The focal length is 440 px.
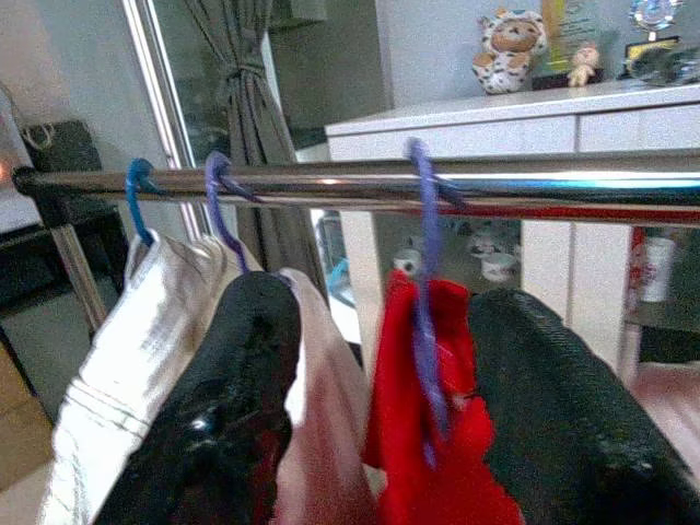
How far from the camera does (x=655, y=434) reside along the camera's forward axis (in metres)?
0.06

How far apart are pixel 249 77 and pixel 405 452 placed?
50.80 inches

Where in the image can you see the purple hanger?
(426, 318)

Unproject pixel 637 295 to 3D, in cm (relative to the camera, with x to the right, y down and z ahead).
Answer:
(37.8, 4.8, 58.2)

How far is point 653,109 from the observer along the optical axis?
1.541 feet

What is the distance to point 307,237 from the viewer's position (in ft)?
3.90

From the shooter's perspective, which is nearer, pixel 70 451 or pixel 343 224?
pixel 70 451

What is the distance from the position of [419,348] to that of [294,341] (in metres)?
0.09

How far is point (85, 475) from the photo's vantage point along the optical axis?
20.6cm

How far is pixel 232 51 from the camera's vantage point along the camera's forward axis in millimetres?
1285

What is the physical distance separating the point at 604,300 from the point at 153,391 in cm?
56.2

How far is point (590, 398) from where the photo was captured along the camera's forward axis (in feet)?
0.21

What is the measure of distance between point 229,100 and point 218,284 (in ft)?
3.70

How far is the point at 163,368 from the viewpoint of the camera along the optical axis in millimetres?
238

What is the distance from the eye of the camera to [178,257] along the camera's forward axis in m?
0.28

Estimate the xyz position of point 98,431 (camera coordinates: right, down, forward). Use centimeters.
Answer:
(-12.1, 8.2, 21.0)

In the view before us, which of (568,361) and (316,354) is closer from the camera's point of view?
(568,361)

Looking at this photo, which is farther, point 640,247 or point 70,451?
point 640,247
